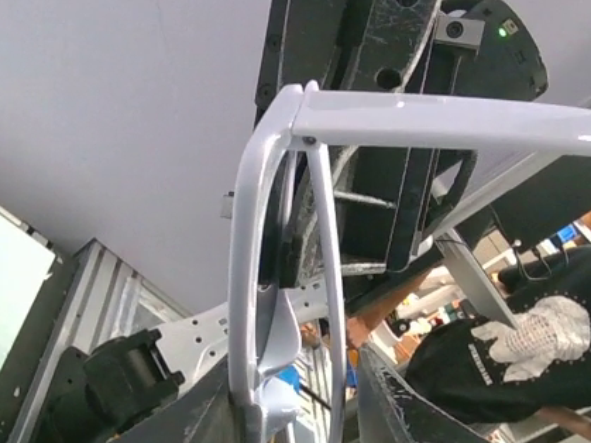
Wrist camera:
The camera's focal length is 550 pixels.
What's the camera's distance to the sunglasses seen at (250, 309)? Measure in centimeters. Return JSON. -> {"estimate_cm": 11.4}
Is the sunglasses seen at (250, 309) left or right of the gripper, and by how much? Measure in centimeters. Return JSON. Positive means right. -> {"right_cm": -1.0}
